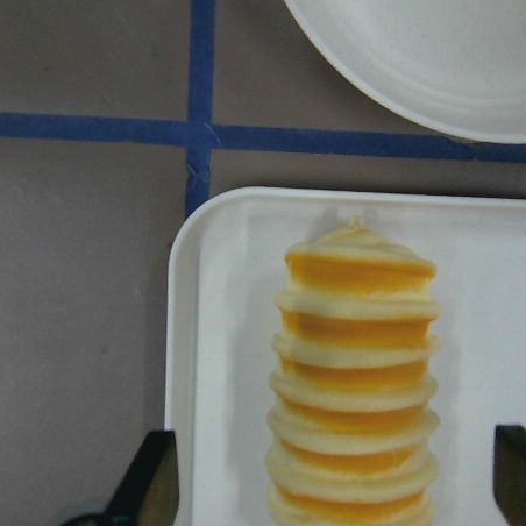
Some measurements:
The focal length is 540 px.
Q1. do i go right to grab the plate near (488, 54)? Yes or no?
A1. Yes

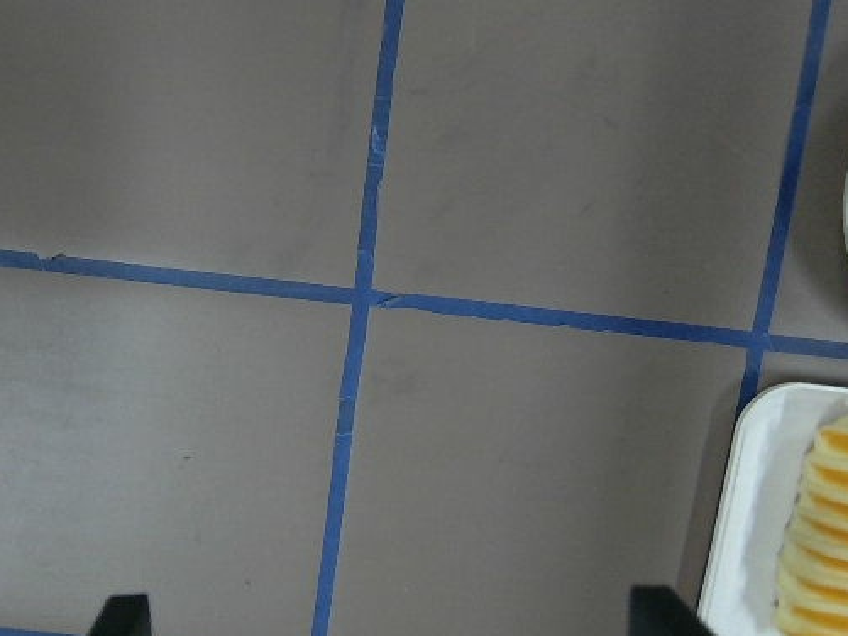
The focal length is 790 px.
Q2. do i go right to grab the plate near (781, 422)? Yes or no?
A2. Yes

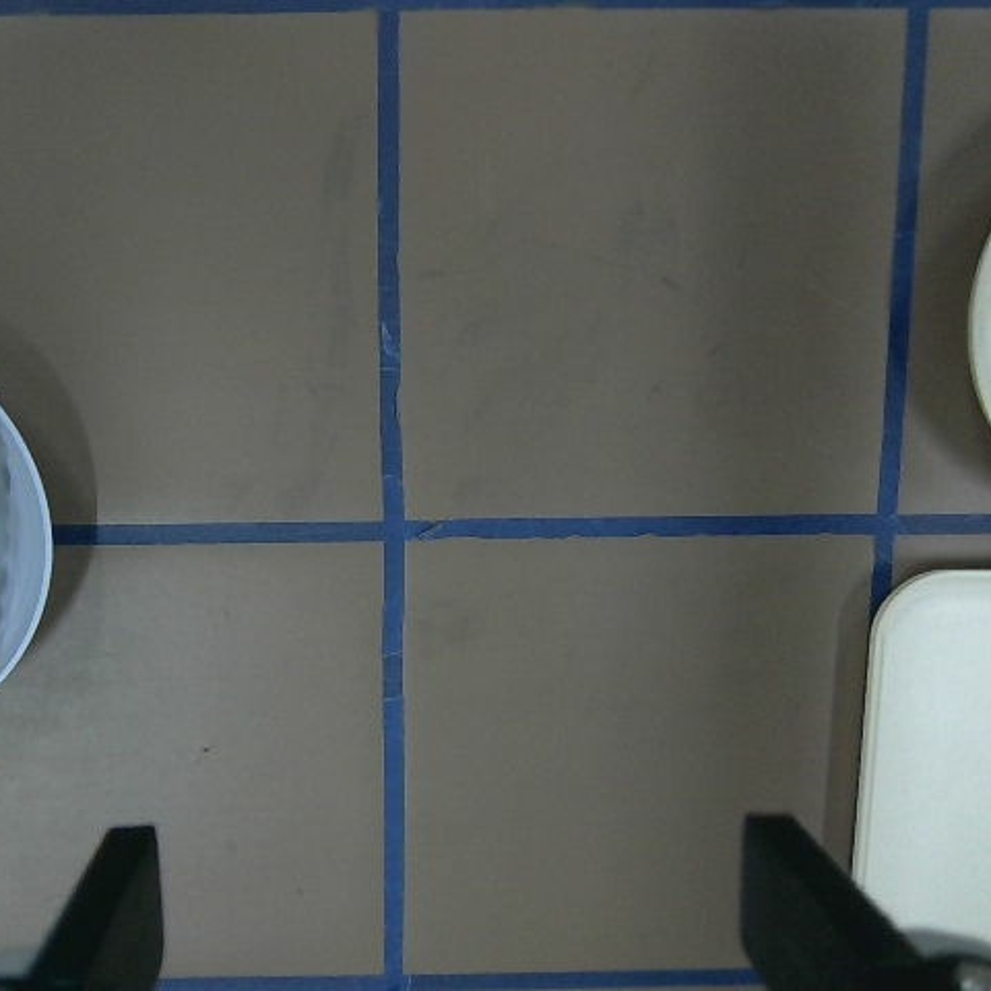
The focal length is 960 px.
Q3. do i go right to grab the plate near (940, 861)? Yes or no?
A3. Yes

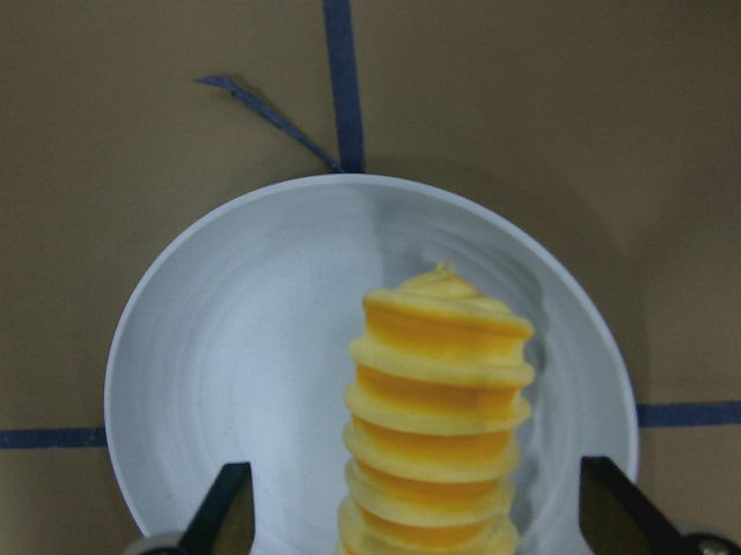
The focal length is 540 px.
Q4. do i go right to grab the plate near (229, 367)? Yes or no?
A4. No

